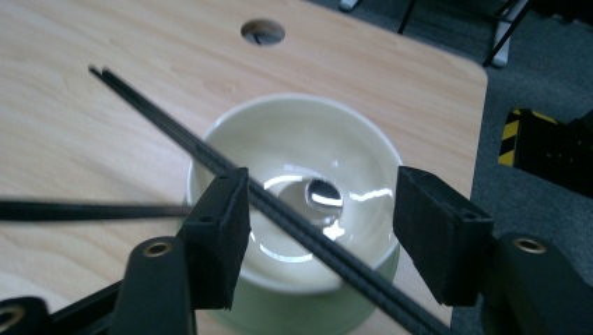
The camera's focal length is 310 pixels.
Relative to the camera, the surface at (400, 284) sits at a depth of 211 millimeters.
The 3D distance between the surface at (130, 133) and the surface at (38, 140) comes to 68 millimeters.
The z-distance from the camera to the surface at (371, 212) is 195 millimeters.
The z-distance from the camera to the surface at (376, 20) is 1488 millimeters.
The surface at (399, 106) is at a depth of 302 millimeters.
